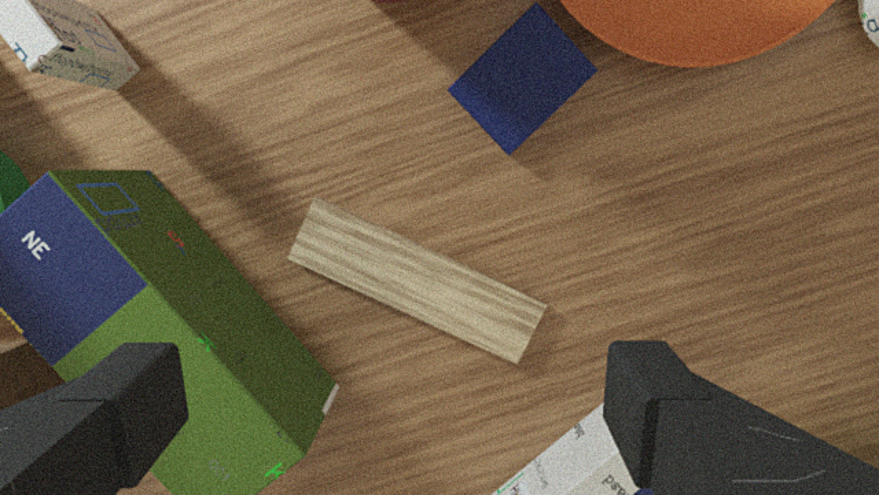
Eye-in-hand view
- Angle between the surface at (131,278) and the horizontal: 1°
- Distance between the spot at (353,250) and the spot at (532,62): 11 cm
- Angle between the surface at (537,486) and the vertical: 0°
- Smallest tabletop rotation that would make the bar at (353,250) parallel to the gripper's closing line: 26°
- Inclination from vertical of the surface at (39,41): 90°
